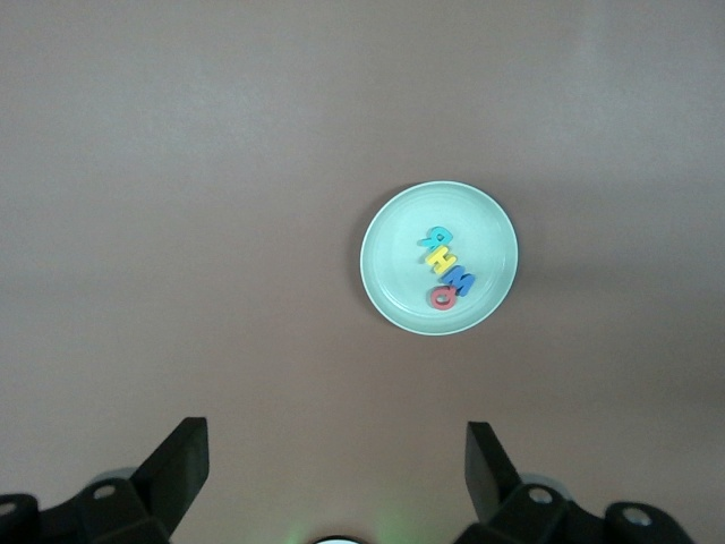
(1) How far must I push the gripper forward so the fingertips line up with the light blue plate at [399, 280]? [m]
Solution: 0.421 m
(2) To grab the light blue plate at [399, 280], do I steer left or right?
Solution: right
